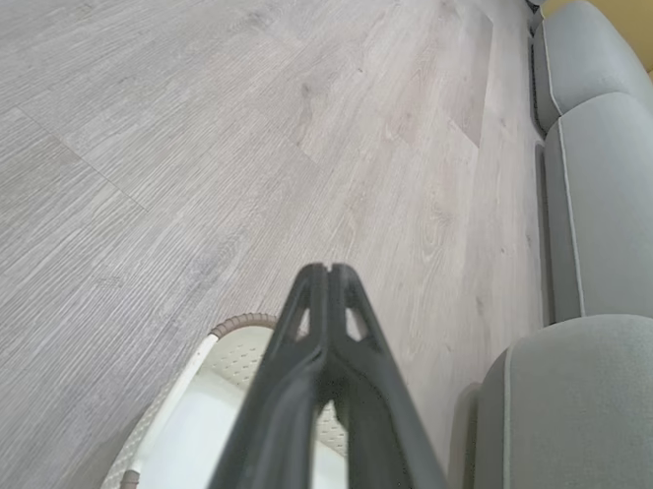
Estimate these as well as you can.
please estimate depth for the spot at pixel (130, 84)
Give it in centimeters.
Close to 66.6 centimetres.
please estimate depth for the spot at pixel (64, 270)
Give it in centimeters.
Close to 50.6 centimetres.
please estimate depth for the spot at pixel (618, 241)
Give it in centimeters.
Close to 110.0 centimetres.
please estimate depth for the spot at pixel (419, 114)
Give it in centimeters.
Close to 122.7 centimetres.
please estimate depth for the spot at pixel (201, 174)
Give it in centimeters.
Close to 67.7 centimetres.
